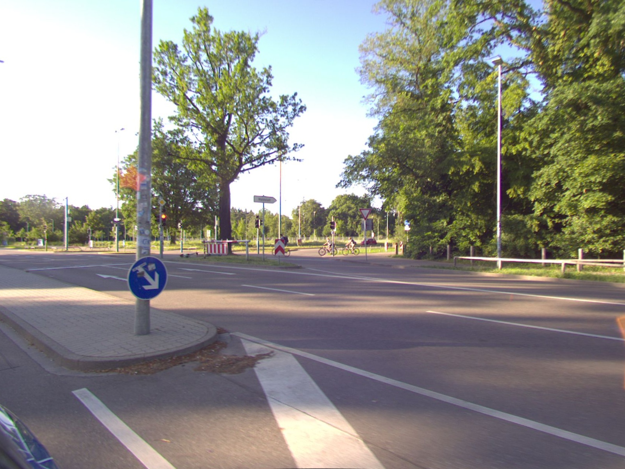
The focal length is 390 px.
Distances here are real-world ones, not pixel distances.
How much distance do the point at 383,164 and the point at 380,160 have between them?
1.92ft

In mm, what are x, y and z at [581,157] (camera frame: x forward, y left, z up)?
(18145, -12770, 3547)

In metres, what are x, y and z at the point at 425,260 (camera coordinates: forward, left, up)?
(24.27, -7.10, -1.56)

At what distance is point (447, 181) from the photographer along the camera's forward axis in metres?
24.9

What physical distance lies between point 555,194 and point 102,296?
64.9 feet

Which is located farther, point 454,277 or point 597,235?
point 597,235

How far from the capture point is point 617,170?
1702 cm

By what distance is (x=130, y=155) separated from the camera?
7232cm

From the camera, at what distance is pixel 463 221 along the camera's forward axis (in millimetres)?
22645

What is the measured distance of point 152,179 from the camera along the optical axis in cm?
6820

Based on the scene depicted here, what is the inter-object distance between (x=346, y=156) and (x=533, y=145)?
33.1 ft

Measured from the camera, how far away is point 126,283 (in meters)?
12.7

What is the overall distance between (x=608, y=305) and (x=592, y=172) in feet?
38.8

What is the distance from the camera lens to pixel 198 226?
7085 cm

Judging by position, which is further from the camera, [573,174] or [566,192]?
[566,192]

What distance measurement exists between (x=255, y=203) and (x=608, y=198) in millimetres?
16124

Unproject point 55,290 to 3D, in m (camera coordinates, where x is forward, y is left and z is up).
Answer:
(10.39, 6.72, -1.44)

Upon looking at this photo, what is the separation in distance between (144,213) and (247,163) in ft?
159

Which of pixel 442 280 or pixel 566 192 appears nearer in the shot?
pixel 442 280

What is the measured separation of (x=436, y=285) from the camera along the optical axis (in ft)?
36.8

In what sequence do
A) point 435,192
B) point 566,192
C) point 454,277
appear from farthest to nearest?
1. point 435,192
2. point 566,192
3. point 454,277

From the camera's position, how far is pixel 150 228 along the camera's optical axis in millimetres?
78687

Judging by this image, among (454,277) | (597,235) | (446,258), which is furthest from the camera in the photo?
(446,258)
